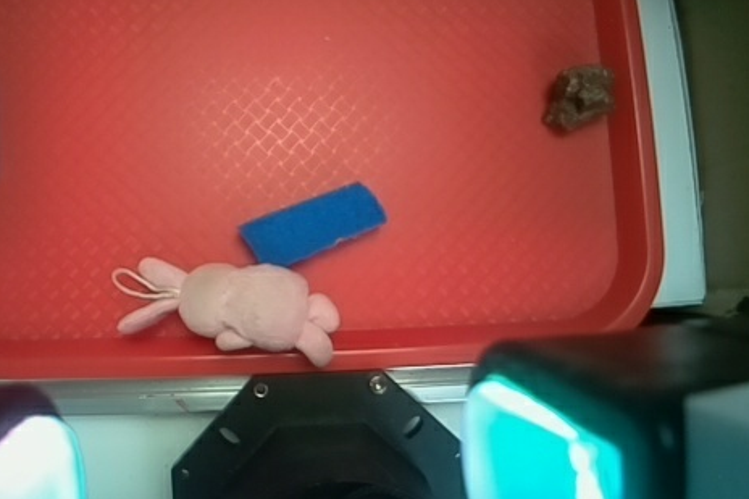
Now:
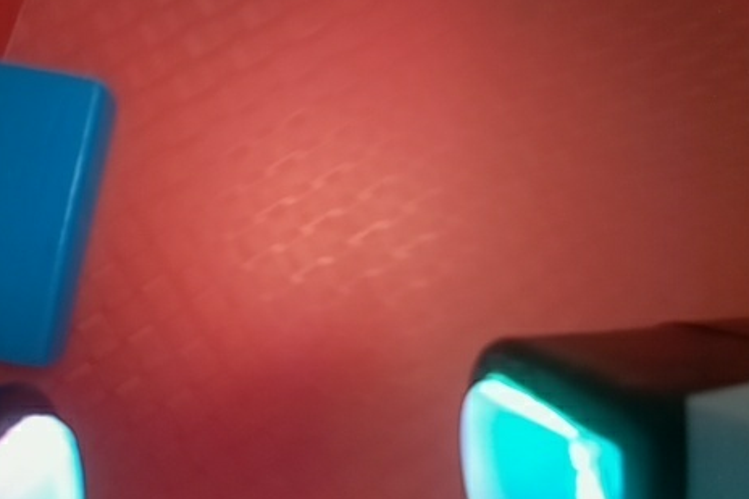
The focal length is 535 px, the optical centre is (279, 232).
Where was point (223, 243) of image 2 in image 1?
[44, 116]
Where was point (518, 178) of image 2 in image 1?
[168, 49]
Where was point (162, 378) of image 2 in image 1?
[33, 175]
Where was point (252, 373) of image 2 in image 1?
[68, 164]
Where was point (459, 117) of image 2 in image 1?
[134, 31]
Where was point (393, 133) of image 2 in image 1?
[105, 49]
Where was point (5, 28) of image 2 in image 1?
out of view
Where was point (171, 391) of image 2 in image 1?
[38, 179]
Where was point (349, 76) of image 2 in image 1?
[80, 31]
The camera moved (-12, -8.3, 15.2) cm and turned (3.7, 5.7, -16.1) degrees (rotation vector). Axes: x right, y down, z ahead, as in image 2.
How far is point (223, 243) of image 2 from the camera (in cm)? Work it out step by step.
In image 1: (44, 116)
Lens distortion: small
With the camera's turn undone = (44, 116) rotated by (-3.7, -5.7, 16.1) degrees = (21, 77)
Disparity in x = 21 - 223 = -202 px
Pixels from centre = 21 - 279 = -258 px
Depth = (focal length * move right - pixels from centre * move ahead) / disparity = (535 * (-12) - (-258) * 15.2) / (-202) = (-6420 - (-3921.6)) / (-202) = -2498.4 / (-202) = 12.4 cm
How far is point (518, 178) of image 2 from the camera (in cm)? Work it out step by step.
In image 1: (168, 49)
Lens distortion: small
With the camera's turn undone = (168, 49) rotated by (-3.7, -5.7, 16.1) degrees = (166, 52)
Disparity in x = 166 - 518 = -352 px
Pixels from centre = 166 - 279 = -113 px
Depth = (focal length * move right - pixels from centre * move ahead) / disparity = (535 * (-12) - (-113) * 15.2) / (-352) = (-6420 - (-1717.6)) / (-352) = -4702.4 / (-352) = 13.4 cm
